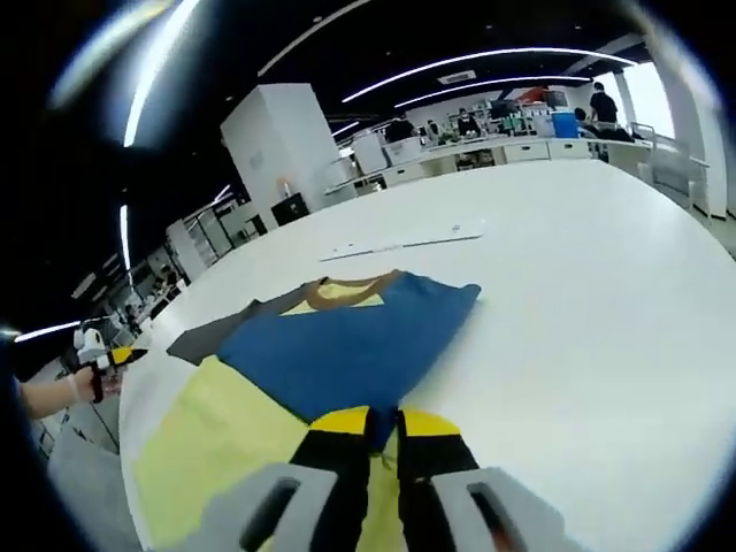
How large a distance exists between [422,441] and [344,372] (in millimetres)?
111

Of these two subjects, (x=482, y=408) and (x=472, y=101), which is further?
(x=472, y=101)

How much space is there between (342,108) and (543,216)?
566.2 centimetres

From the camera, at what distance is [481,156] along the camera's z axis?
12.494ft

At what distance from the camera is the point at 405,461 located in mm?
67

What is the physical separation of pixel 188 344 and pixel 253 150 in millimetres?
2951

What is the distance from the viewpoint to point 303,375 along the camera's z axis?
194 millimetres

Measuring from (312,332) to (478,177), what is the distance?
639 millimetres

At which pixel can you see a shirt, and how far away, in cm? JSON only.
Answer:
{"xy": [213, 331], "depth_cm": 37.8}

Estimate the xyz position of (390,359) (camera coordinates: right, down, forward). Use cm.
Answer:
(0.7, 4.7, 17.3)

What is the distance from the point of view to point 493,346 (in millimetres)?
156

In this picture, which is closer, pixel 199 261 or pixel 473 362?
pixel 473 362

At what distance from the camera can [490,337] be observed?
6.45 inches

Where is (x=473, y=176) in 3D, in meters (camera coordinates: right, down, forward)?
(0.281, -0.362, 0.640)

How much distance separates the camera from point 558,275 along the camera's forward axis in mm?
183

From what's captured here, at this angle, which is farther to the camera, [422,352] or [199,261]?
[199,261]

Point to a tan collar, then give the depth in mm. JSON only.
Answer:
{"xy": [345, 284], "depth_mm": 316}

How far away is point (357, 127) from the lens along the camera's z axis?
4982mm

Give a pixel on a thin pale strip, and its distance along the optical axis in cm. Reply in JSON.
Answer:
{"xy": [403, 244], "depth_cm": 36.7}

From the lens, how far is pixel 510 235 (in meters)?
0.275
